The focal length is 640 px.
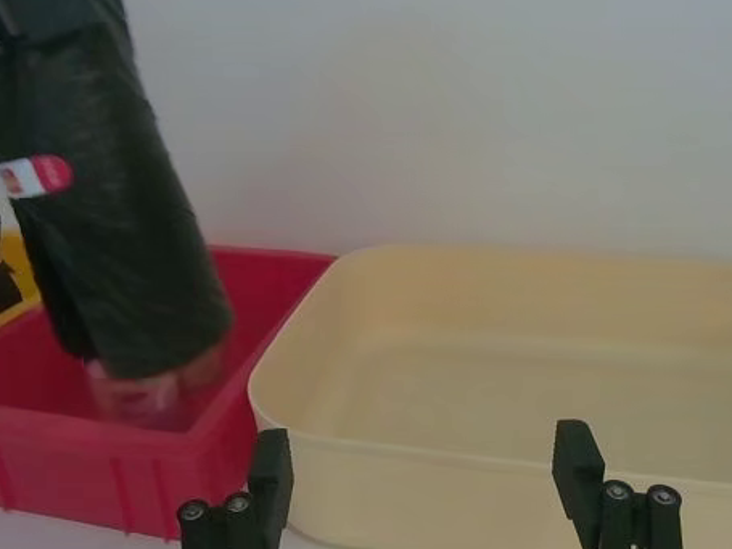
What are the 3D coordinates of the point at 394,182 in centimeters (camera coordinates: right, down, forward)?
(2.4, -7.6, 52.9)

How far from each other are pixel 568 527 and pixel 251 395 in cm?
15.9

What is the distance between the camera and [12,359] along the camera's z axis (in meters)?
0.402

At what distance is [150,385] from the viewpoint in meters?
0.369

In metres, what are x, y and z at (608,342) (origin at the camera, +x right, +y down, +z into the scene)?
(0.192, 0.053, 0.491)

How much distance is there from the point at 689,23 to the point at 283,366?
1.176 feet

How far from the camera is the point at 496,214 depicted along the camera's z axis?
51.8 cm

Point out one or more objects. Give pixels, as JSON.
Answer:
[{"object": "bag", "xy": [103, 187]}]

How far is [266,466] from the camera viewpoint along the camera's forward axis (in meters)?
0.153

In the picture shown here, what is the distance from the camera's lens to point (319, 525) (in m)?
0.309

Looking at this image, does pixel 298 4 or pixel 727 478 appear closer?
pixel 727 478

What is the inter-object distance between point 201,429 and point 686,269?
1.191ft

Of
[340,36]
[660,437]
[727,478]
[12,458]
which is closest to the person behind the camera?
[12,458]

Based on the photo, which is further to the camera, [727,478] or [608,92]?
[608,92]

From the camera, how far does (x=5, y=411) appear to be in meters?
0.320

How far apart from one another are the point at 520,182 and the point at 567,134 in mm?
51

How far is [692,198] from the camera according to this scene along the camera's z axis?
475 millimetres

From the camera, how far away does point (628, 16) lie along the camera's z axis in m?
0.440
